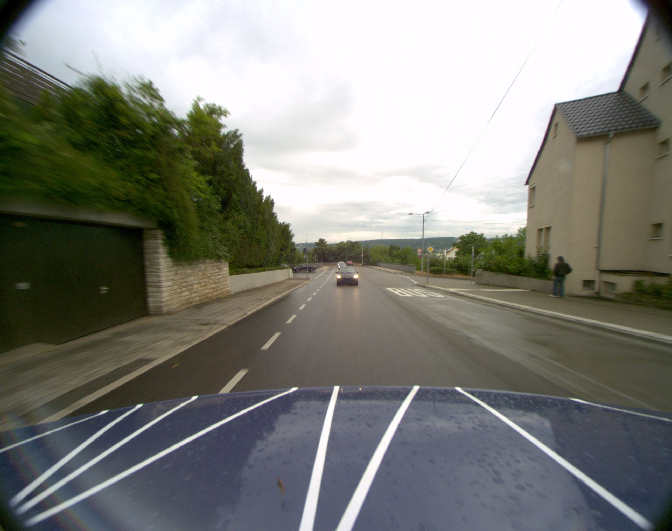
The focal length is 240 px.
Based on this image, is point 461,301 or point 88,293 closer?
point 88,293

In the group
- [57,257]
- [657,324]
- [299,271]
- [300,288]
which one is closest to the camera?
[57,257]

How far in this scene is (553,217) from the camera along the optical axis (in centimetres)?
1249

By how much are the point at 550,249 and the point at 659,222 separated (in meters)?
4.13

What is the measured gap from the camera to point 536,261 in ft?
43.4

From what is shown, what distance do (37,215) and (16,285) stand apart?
134 centimetres

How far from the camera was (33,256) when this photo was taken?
4.50 meters

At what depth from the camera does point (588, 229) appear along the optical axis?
10.4m

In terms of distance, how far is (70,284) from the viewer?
16.7ft

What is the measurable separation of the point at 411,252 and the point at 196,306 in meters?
63.2

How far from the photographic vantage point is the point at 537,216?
14.8 metres

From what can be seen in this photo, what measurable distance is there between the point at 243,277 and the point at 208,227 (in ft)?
13.4

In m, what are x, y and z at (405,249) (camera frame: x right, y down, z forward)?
(18.88, -5.22, 65.53)

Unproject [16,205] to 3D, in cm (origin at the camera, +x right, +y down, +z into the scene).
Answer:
(-517, -101, 380)

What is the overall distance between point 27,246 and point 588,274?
18.1 metres

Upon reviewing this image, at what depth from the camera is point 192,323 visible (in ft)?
22.5

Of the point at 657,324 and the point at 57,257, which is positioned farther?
the point at 657,324

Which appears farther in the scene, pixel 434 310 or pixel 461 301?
pixel 461 301

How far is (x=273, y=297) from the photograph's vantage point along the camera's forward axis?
1163cm

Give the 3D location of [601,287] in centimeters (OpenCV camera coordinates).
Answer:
(1151, 83, 1028)

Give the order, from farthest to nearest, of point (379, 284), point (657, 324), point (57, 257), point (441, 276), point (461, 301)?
point (441, 276), point (379, 284), point (461, 301), point (657, 324), point (57, 257)

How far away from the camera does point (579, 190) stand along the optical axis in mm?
10419

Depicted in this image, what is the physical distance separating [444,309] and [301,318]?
17.3 ft
